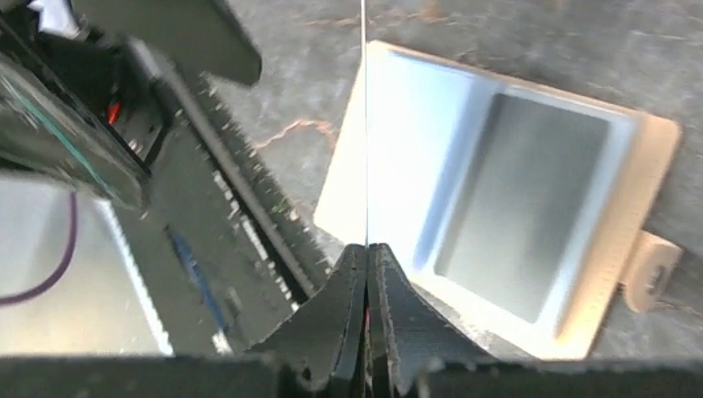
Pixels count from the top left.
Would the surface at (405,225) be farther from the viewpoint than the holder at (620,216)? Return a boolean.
true
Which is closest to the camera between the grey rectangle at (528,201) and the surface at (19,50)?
the surface at (19,50)
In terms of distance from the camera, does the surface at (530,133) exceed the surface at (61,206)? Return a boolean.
false
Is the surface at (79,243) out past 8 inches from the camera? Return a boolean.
true
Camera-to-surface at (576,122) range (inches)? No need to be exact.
9 inches
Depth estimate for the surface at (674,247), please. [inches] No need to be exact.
8 inches
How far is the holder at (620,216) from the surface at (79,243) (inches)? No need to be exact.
18 inches
